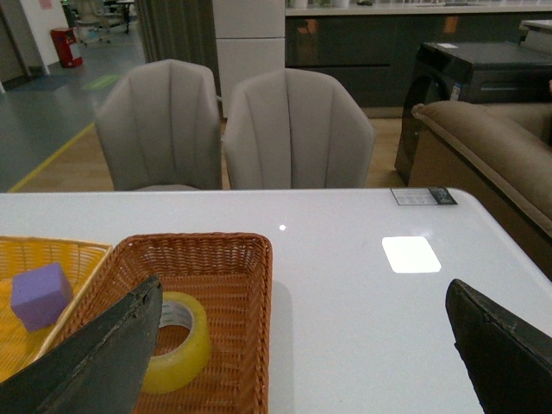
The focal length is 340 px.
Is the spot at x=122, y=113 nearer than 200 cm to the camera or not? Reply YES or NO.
YES
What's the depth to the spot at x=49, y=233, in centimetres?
68.5 cm
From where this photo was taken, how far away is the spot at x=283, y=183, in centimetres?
111.8 cm
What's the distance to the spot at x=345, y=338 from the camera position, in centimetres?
48.2 cm
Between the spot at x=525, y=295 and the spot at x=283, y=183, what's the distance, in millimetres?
718 mm
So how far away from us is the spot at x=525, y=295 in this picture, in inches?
21.9 in
